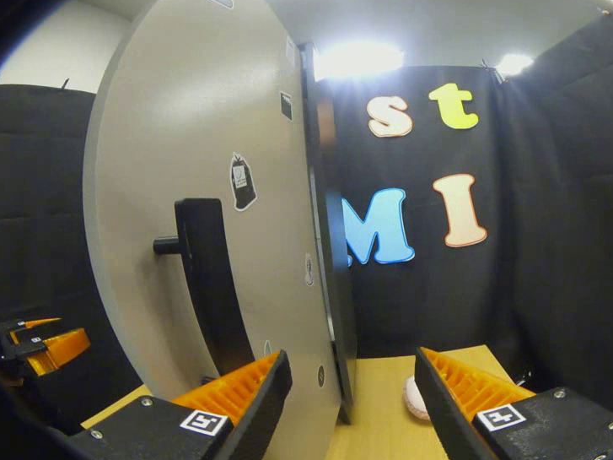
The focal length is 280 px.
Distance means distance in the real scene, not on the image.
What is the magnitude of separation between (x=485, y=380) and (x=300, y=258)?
29.1 cm

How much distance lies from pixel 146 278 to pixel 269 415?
0.104 meters

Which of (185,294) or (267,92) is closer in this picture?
(185,294)

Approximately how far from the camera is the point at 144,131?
0.435ft

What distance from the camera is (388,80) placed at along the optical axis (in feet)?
3.291

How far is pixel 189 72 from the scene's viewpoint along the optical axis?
0.162 meters

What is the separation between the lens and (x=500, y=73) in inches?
31.59

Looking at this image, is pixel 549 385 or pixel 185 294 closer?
pixel 185 294

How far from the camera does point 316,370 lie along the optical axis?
354 mm

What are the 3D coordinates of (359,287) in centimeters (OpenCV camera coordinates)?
(17.8, 22.4, 89.0)

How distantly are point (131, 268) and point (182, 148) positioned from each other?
98 mm

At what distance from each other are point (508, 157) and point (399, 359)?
915 mm

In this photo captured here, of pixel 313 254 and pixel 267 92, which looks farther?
pixel 313 254

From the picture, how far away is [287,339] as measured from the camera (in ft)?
0.940

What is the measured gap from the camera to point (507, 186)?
0.775 meters

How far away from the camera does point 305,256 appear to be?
376 millimetres

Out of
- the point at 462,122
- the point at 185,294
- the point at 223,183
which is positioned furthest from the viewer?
the point at 462,122

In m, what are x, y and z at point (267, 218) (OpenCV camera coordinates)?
(-0.041, -0.014, 0.284)

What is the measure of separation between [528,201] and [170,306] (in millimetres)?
1012

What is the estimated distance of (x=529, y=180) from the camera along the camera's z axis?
2.230 feet

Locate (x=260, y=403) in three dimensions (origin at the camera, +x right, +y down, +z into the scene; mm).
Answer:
(-23, 81, 90)

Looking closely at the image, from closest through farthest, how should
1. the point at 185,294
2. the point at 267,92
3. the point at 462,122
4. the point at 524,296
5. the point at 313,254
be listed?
the point at 185,294 < the point at 267,92 < the point at 313,254 < the point at 524,296 < the point at 462,122

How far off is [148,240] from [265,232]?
0.145 metres
